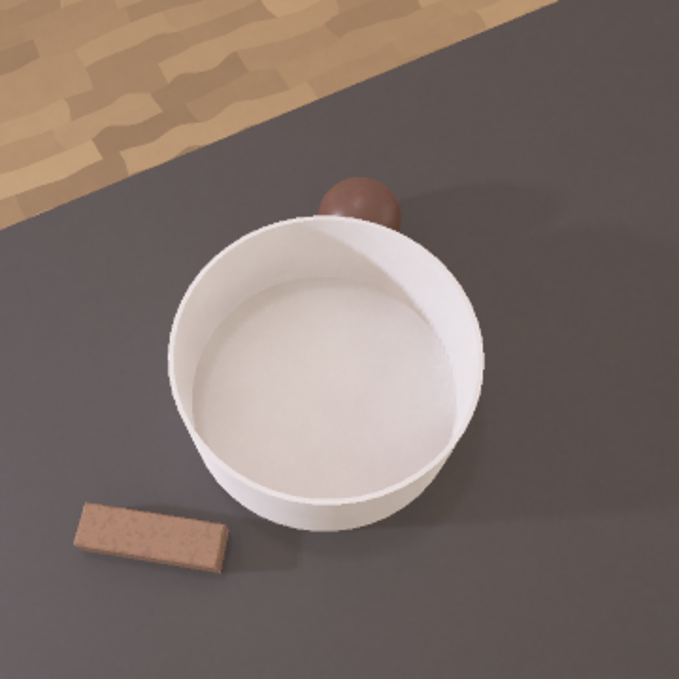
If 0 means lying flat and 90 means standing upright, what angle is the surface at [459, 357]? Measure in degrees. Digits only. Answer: 89
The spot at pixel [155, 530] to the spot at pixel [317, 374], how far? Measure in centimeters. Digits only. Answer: 9.9
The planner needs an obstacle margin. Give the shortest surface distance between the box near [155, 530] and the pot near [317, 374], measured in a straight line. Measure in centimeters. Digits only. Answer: 1.2
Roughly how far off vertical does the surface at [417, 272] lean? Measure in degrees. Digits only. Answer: 0
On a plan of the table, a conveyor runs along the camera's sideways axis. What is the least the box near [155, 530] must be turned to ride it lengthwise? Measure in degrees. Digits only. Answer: 8
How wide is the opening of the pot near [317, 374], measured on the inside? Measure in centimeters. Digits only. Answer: 12.0
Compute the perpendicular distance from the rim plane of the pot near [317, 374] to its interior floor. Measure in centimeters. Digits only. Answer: 4.9
